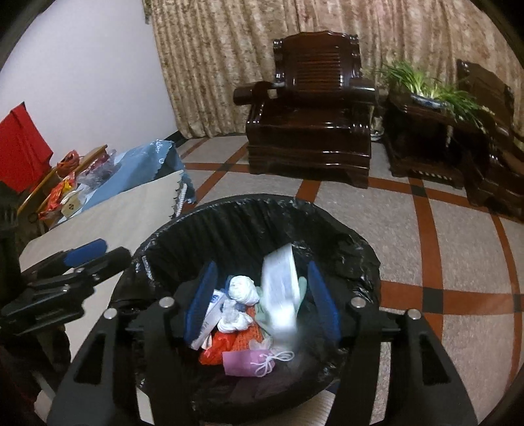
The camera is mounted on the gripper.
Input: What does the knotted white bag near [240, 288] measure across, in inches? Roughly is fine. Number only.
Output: 2
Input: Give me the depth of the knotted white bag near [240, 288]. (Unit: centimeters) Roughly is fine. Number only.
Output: 32
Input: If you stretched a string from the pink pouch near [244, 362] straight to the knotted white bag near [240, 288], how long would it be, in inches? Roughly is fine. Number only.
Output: 5
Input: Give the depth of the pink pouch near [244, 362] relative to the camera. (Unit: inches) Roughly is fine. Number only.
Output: 8
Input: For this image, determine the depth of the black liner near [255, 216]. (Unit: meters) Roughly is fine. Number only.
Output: 0.33
